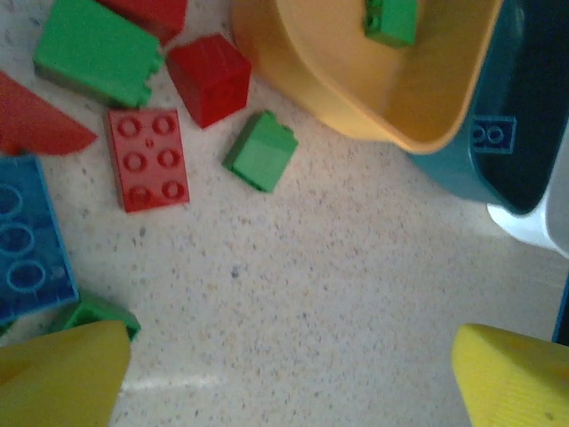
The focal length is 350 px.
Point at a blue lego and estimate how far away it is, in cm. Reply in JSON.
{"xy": [36, 276], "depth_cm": 14.6}
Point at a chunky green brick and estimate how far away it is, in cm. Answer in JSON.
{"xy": [260, 156], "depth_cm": 20.4}
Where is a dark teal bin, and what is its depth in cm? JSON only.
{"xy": [522, 86], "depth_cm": 36.5}
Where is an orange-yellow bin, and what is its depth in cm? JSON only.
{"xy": [372, 91], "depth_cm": 26.1}
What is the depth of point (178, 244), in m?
0.199
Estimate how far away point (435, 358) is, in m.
0.381
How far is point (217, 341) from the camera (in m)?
0.222
